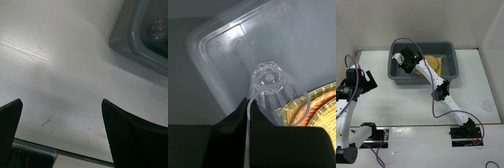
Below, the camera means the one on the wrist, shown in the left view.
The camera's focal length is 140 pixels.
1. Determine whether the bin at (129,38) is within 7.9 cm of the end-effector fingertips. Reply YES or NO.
NO.
